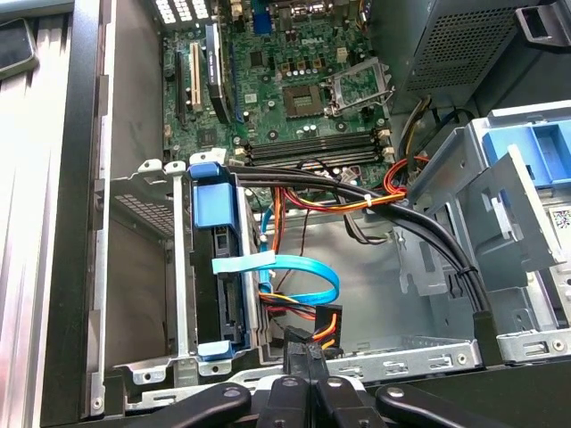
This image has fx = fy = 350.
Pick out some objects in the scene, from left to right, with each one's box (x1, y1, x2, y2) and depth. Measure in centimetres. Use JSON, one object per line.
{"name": "green motherboard", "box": [163, 16, 390, 186], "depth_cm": 40.1}
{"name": "blue plastic drive bracket", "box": [197, 341, 234, 361], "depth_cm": 18.4}
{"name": "black cable bundle", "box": [228, 167, 501, 365], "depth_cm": 25.1}

